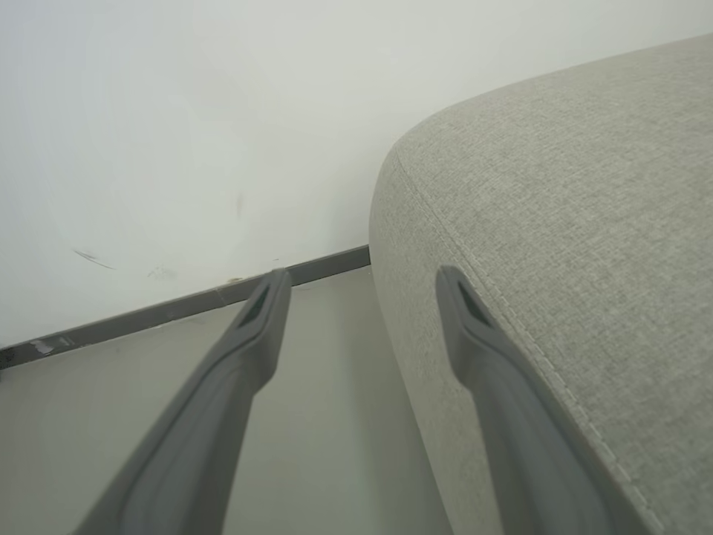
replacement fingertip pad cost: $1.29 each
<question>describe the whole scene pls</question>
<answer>A rounded, fabric-covered piece of furniture fills the right side, next to a plain grey floor. Behind it is a white wall with a few scuff marks and a dark strip along its base. Two grey gripper fingers reach up from the bottom, with nothing held between them.</answer>
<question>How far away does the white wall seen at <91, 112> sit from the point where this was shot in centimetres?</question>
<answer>approx. 46.2 cm</answer>
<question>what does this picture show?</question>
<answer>A wrist-camera view of two open gripper fingers in front of a fabric-upholstered piece of furniture, a grey floor and a white wall.</answer>
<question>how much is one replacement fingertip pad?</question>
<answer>One replacement fingertip pad costs $1.29.</answer>
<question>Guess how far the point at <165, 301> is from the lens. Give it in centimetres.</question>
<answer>approx. 68.3 cm</answer>
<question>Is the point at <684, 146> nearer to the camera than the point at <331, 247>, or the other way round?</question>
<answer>the point at <684, 146></answer>
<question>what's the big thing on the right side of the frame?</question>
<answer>It's a piece of upholstered furniture in light grey-beige fabric with a stitched seam, possibly a sofa.</answer>
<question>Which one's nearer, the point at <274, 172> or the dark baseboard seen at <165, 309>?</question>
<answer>the point at <274, 172></answer>
